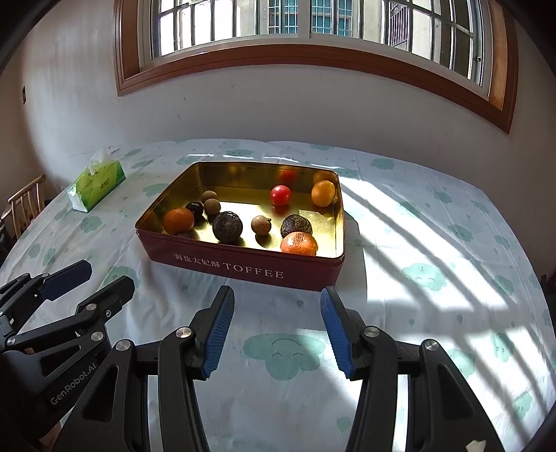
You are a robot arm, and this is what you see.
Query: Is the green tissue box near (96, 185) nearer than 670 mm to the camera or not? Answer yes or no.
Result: Yes.
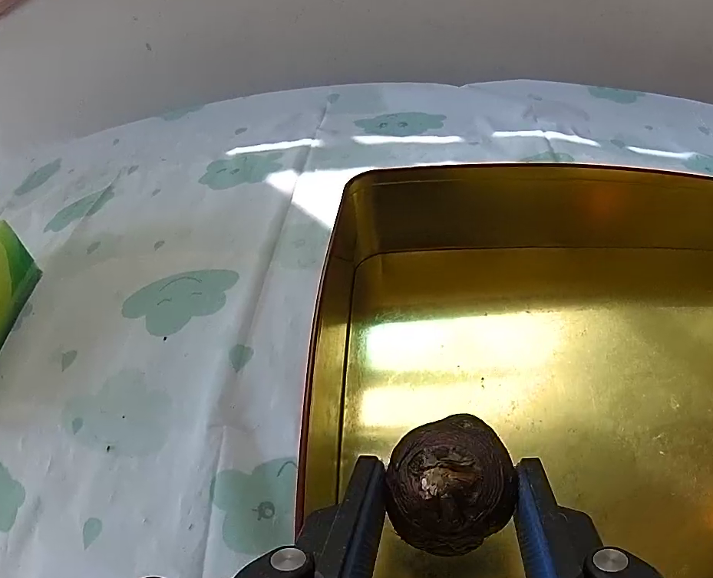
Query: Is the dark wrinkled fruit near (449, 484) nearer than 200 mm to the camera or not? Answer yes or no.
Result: Yes.
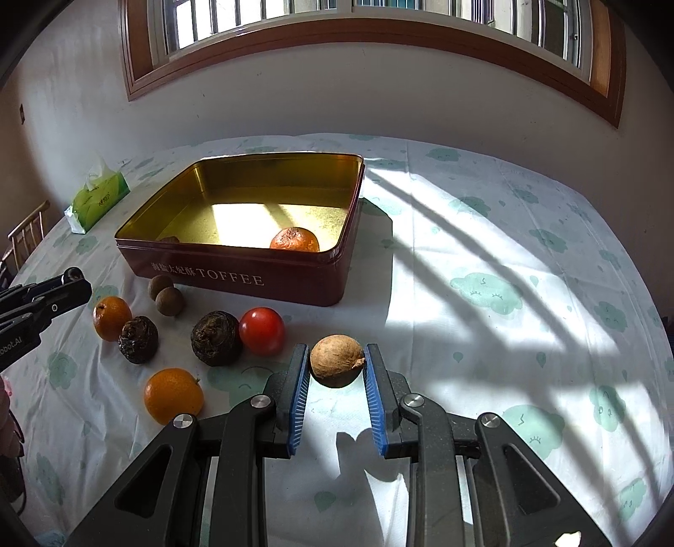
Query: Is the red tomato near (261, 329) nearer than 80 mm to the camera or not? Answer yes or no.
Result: No.
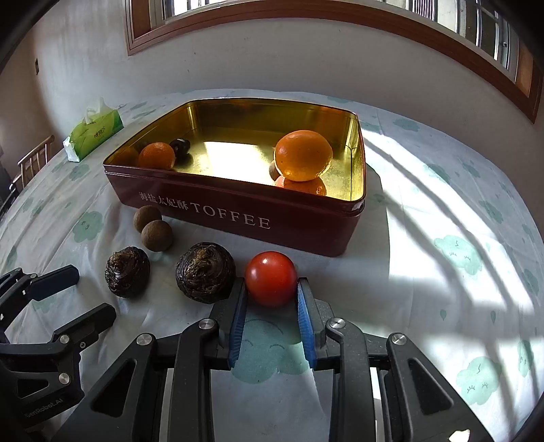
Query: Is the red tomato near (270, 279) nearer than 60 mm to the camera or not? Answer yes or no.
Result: No.
